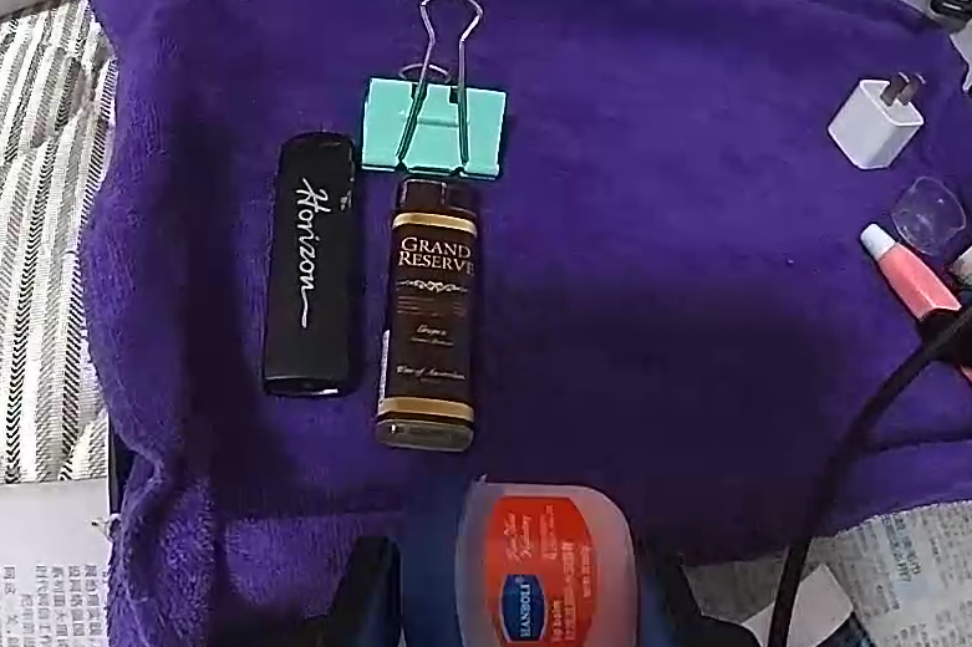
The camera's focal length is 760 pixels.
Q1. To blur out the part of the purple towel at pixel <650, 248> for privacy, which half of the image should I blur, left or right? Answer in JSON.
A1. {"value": "right"}

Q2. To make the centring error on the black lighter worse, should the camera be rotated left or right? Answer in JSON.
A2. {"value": "right"}

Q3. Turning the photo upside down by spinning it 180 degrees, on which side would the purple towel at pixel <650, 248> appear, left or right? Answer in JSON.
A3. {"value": "left"}

